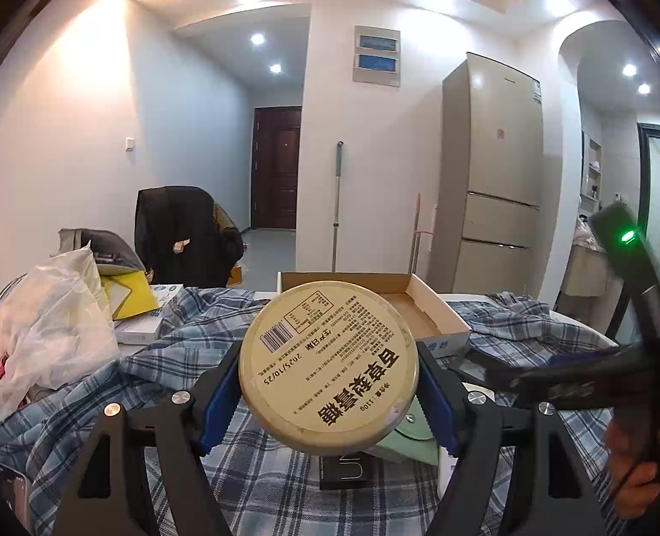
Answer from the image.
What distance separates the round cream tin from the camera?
9 cm.

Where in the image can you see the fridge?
column 491, row 180

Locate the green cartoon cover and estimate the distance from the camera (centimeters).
The camera can't see the green cartoon cover from here.

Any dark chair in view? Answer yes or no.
Yes.

